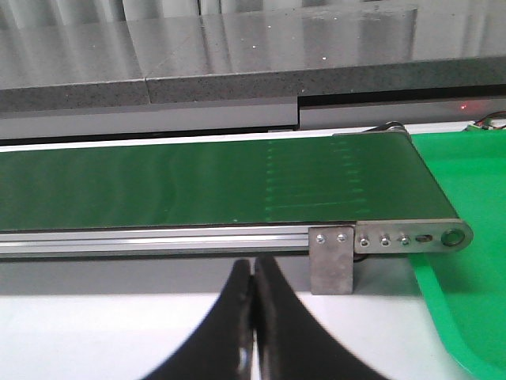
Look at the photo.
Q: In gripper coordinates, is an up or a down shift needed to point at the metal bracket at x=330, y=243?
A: Down
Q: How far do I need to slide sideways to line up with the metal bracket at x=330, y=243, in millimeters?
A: 57mm right
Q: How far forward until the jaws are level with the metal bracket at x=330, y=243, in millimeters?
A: About 155mm
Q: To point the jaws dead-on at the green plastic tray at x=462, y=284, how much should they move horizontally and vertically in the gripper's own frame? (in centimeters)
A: 16.3cm right and 11.1cm down
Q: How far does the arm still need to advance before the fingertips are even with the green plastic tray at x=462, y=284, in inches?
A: About 6.2in
